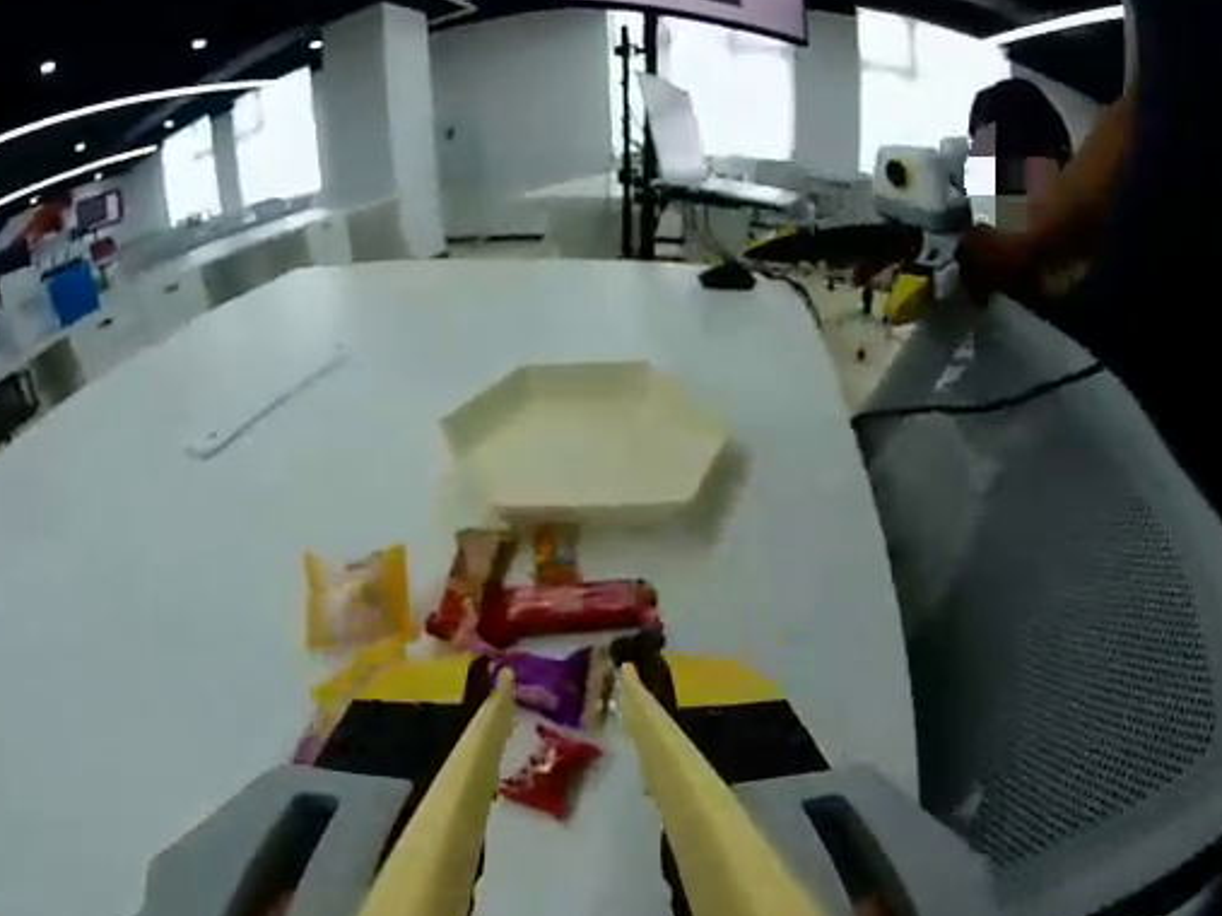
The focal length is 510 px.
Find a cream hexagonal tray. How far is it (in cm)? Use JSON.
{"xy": [606, 439], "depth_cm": 39.8}
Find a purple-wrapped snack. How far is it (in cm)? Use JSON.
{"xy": [557, 688], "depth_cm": 20.5}
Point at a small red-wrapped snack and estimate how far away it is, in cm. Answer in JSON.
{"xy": [548, 784], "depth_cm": 16.8}
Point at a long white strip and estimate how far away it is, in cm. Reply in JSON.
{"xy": [232, 85], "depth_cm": 378.2}
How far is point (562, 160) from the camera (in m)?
4.315
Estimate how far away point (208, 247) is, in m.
2.754
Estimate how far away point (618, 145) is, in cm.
412.5
